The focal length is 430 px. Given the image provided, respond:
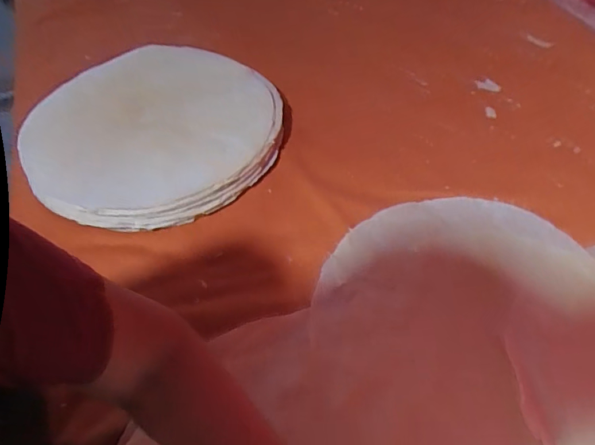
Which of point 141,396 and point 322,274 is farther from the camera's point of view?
point 322,274

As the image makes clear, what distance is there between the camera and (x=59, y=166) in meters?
0.65

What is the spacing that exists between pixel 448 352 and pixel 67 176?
22.80 inches

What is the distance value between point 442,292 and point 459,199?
0.15 metres

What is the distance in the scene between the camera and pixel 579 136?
2.197 feet

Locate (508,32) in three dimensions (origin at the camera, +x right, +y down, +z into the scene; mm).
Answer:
(504, -453, 1018)

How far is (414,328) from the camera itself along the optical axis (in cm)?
48.6

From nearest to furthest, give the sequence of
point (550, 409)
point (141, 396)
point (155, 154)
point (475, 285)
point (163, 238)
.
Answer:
point (141, 396) → point (550, 409) → point (475, 285) → point (163, 238) → point (155, 154)

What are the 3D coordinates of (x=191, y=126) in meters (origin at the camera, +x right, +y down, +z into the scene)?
(-0.170, -0.154, 0.683)

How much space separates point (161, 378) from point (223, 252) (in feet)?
0.92

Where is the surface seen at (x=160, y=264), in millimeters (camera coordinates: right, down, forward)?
(-177, 54, 550)

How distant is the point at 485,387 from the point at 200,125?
533 mm

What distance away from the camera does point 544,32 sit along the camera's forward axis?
2.854 feet

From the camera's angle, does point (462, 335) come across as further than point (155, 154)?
No

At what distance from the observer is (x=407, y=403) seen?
0.43 m

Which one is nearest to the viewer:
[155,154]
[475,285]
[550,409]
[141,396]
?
[141,396]

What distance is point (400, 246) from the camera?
0.55m

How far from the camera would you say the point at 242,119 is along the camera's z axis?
664 millimetres

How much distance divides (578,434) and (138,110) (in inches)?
28.65

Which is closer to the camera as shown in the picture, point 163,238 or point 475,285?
point 475,285

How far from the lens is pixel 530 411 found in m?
0.42

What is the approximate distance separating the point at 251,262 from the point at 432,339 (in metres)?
0.23

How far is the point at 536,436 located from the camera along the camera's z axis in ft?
1.34
